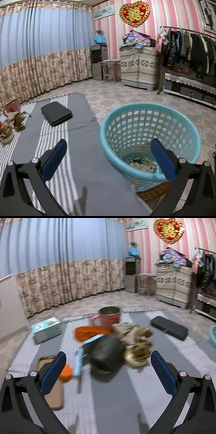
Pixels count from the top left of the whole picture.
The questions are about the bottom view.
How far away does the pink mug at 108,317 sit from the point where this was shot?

The pink mug at 108,317 sits 12.5 in from the camera.

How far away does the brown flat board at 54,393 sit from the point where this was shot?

The brown flat board at 54,393 sits 6.4 in from the camera.

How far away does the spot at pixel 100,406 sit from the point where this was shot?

The spot at pixel 100,406 sits 5.8 in from the camera.

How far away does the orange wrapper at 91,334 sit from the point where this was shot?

The orange wrapper at 91,334 sits 10.3 in from the camera.

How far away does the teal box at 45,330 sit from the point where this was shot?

The teal box at 45,330 sits 12.4 in from the camera.

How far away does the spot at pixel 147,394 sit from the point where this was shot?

The spot at pixel 147,394 sits 6.3 in from the camera.

